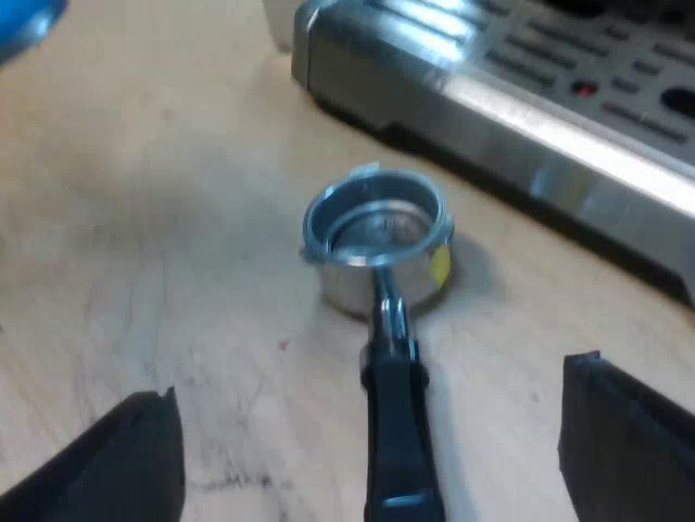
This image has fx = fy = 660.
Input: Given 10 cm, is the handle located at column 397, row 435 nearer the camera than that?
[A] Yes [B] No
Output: [B]
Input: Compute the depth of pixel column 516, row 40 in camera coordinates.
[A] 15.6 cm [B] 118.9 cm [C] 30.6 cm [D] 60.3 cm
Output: [C]
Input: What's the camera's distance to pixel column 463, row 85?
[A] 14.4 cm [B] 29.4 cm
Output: [B]
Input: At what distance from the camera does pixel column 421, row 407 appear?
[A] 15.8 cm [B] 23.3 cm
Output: [B]
